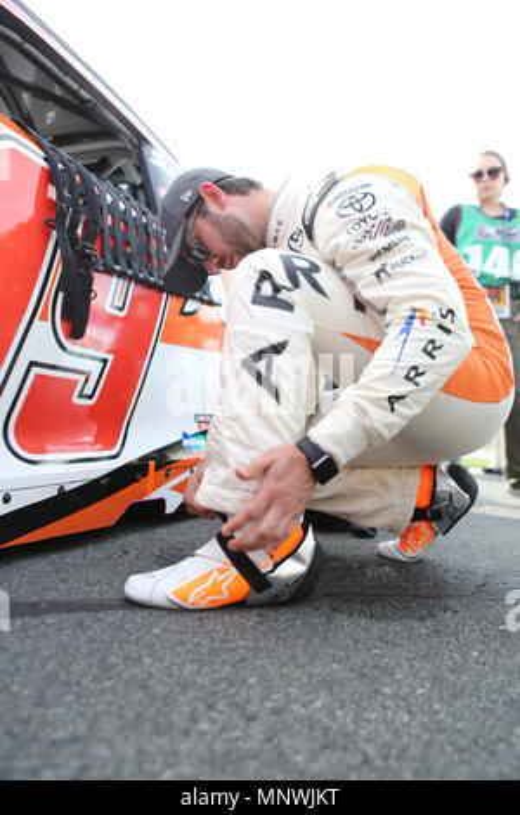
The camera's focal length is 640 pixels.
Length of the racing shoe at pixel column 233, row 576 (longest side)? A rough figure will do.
27 cm

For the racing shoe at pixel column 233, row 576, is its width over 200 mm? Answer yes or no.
No

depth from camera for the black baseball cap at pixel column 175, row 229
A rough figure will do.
114 cm

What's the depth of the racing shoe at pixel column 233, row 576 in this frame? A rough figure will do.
85 cm

